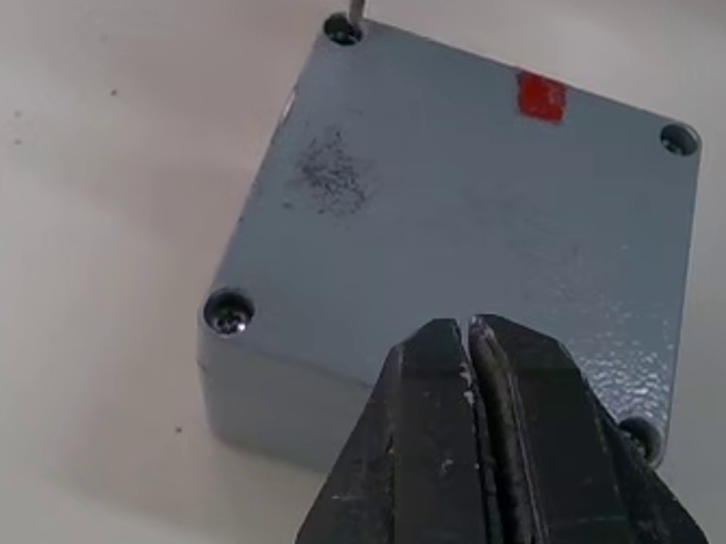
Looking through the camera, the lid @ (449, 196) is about 15 centimeters away.
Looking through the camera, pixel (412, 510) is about 6 centimeters away.
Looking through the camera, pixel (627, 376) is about 14 centimeters away.
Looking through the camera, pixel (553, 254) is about 15 centimeters away.
